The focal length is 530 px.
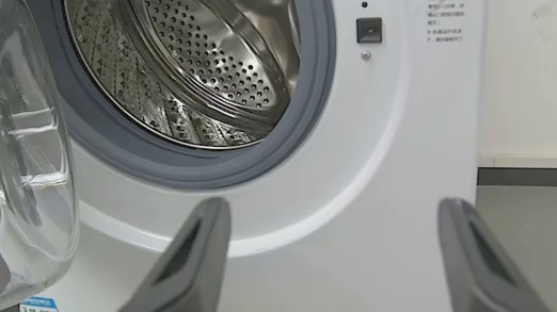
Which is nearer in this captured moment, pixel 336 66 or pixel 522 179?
pixel 336 66

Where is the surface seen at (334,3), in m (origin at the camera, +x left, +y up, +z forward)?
(-0.049, 0.133, 0.461)

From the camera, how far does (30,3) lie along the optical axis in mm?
550

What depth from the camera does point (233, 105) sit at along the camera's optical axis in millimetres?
937

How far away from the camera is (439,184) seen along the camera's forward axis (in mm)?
486

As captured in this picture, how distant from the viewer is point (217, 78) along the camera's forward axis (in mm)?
933

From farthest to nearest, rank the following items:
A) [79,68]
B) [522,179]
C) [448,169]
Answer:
[522,179] → [79,68] → [448,169]

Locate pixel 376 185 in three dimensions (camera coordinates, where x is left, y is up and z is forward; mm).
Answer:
(-95, -28, 506)

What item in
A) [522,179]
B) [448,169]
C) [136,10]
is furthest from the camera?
[522,179]

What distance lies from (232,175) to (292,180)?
0.219 ft

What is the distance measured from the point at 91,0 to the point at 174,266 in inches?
31.01

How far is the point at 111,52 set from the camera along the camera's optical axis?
0.85 metres

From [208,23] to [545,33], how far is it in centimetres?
61.4

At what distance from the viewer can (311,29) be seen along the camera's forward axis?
1.557ft

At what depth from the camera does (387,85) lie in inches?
18.72

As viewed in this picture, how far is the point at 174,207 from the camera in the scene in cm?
60.6

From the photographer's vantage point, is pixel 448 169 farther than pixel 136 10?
No

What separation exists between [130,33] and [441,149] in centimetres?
62.5

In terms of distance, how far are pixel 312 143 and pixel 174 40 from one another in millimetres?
482

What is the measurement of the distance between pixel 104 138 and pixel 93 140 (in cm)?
1.2

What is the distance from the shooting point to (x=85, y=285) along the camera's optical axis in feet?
2.25

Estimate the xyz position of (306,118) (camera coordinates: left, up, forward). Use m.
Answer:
(-0.028, 0.037, 0.516)
